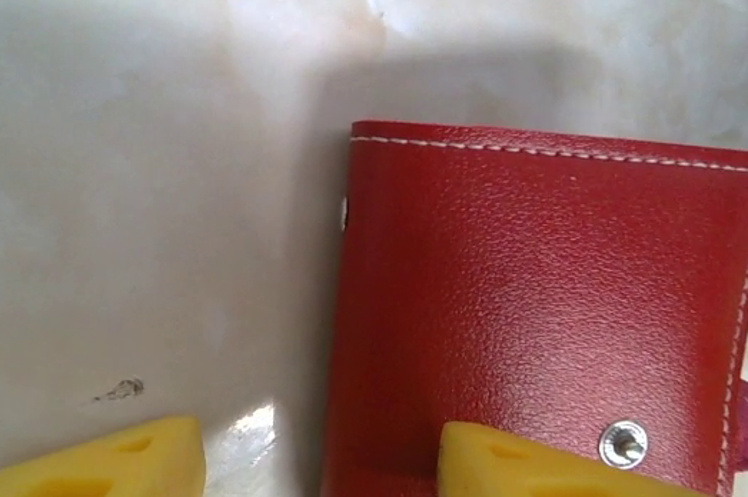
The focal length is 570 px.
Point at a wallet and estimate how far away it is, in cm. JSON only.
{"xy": [545, 287], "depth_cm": 9.5}
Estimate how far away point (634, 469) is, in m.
0.10
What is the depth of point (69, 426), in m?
0.08
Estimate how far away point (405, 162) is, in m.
0.09
